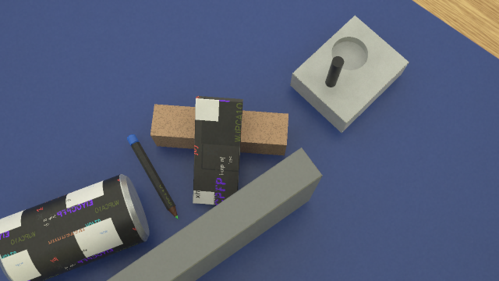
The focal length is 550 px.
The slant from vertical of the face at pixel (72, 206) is 66 degrees.
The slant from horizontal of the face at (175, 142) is 90 degrees.
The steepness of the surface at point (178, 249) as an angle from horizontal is 0 degrees.
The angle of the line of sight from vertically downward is 16 degrees.
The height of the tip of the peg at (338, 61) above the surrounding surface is 49 mm.
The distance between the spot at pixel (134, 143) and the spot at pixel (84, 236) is 116 mm.
